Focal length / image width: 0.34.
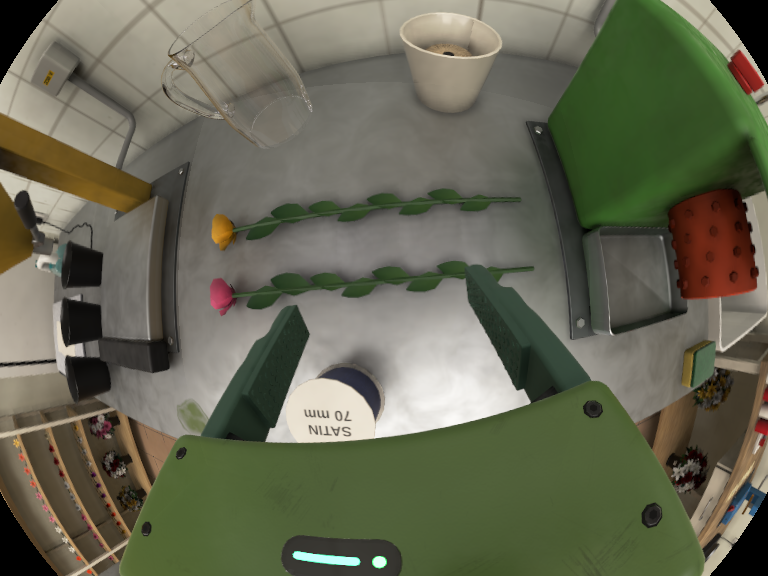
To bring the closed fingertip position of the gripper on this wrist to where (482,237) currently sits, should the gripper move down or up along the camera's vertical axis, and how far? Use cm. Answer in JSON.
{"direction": "up", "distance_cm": 6.6}

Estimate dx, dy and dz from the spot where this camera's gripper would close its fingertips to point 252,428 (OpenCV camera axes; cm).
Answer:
(-4.9, 4.6, -6.4)

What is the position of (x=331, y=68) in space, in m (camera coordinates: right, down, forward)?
(-0.089, -0.372, 0.329)

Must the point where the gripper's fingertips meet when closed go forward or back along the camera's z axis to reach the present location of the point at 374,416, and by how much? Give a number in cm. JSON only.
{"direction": "forward", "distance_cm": 8.9}

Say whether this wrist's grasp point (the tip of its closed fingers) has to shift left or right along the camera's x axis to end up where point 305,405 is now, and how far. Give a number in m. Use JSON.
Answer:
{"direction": "left", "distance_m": 0.073}

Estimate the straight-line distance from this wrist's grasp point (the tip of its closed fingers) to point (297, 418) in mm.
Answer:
163

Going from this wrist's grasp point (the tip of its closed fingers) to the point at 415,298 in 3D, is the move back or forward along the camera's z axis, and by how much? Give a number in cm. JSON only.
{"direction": "forward", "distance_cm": 14.0}

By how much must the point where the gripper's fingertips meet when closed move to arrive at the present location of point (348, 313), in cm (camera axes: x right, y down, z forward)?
(-3.9, 2.1, 14.8)

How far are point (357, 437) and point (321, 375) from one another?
83mm

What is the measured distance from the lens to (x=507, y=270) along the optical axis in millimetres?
268

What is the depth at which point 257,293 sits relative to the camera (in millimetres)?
285

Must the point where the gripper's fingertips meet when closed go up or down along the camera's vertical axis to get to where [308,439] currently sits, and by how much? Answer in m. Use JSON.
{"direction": "down", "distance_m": 0.140}

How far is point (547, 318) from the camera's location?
26.4 cm

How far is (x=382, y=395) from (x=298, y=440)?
0.351ft

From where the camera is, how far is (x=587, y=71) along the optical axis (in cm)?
14.3

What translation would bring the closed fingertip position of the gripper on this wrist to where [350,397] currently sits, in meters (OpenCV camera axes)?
(-0.029, 0.089, 0.071)

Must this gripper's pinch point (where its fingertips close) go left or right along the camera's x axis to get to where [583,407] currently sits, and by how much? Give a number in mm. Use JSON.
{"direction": "right", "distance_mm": 38}

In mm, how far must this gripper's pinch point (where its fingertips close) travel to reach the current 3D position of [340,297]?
158

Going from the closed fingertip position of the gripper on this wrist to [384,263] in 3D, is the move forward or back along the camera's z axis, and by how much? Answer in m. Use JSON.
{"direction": "forward", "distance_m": 0.147}
